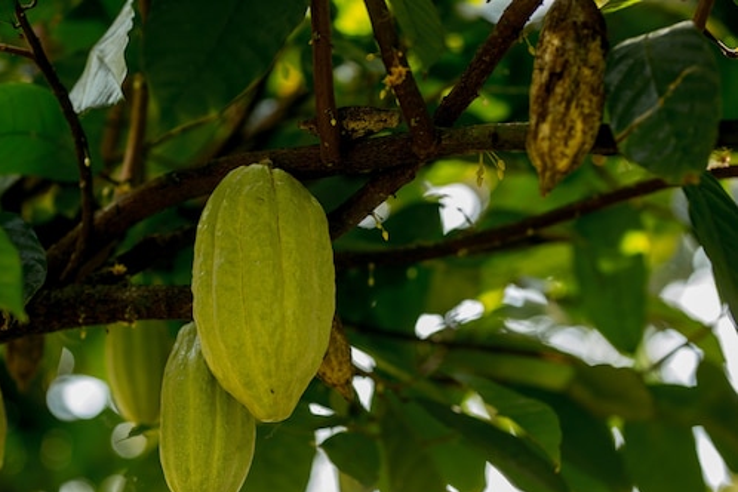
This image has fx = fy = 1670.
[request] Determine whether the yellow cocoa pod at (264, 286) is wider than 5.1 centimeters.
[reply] yes
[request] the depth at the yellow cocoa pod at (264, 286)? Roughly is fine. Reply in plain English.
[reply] The range from the camera to the yellow cocoa pod at (264, 286) is 113 centimeters.
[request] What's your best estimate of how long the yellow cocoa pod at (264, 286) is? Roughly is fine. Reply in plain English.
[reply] The true length of the yellow cocoa pod at (264, 286), not its pixel size, is 17 centimeters.
